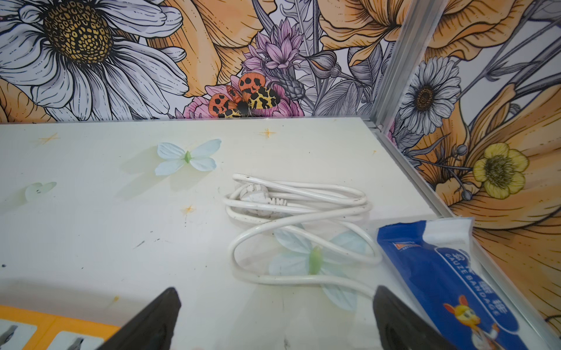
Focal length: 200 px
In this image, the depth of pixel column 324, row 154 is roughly 33cm.
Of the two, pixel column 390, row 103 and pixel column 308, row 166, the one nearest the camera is pixel column 308, row 166.
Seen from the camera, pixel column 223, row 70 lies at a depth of 38cm.
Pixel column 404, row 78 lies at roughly 40cm from the camera.
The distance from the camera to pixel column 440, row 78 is 33cm.
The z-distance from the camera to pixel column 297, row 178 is 29cm.
